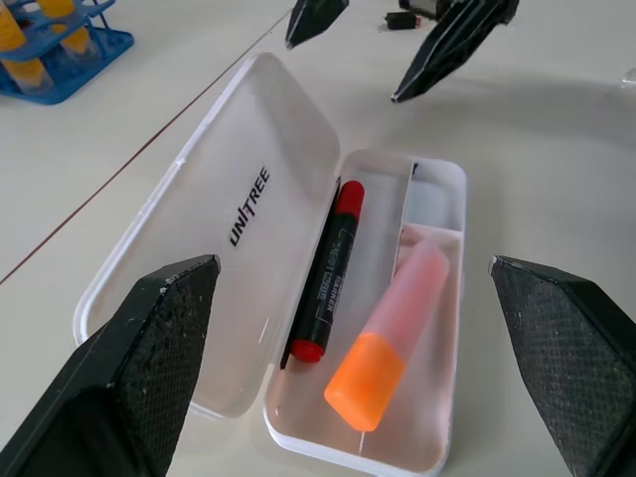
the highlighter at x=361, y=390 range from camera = 15.8 centimeters
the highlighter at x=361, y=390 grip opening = 2.5 centimeters
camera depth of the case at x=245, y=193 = 20.5 centimeters
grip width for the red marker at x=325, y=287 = 1.6 centimeters
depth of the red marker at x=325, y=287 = 20.9 centimeters
